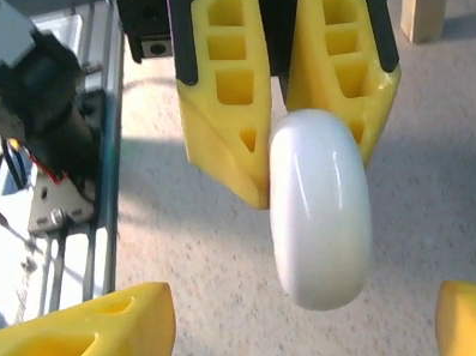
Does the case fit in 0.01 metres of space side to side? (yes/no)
No.
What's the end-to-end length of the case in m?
0.046 metres.
